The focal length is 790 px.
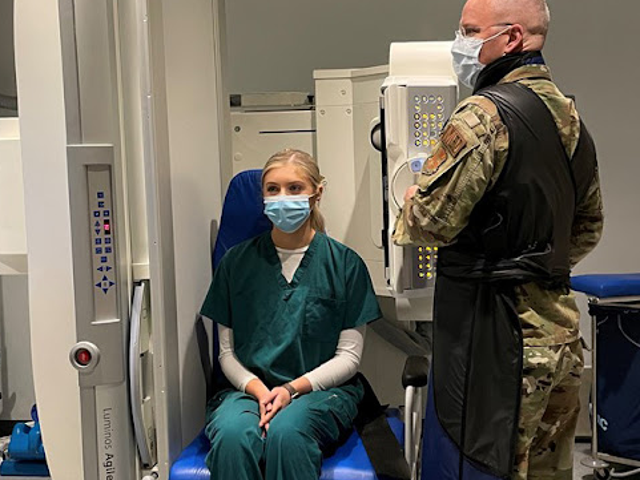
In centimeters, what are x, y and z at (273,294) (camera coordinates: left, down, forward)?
(14, 16, 231)

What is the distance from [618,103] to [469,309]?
2058 mm

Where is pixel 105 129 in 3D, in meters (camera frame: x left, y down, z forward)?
(0.52, -0.27, 1.95)

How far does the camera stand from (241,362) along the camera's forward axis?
7.58 ft

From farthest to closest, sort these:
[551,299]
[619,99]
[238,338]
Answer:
[619,99]
[238,338]
[551,299]

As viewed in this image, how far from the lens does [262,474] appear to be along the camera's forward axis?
6.58 feet

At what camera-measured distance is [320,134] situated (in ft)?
9.78

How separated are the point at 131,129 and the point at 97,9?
333 mm

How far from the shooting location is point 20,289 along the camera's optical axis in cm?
394

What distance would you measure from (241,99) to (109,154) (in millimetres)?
1248

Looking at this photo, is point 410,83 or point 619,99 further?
point 619,99

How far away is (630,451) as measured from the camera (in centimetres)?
307

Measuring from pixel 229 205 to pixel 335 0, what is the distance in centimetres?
154

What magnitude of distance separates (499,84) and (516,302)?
0.52m

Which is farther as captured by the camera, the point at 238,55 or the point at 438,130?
the point at 238,55

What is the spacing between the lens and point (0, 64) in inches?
153

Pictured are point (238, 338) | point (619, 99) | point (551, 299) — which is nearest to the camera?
point (551, 299)

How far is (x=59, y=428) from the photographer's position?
2.22m

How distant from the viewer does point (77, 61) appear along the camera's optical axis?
1.89m

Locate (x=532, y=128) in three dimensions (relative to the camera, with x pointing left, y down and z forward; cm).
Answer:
(-48, -25, 177)

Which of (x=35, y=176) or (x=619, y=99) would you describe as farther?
(x=619, y=99)

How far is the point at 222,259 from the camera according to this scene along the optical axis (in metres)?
2.37

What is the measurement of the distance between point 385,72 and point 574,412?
4.57ft
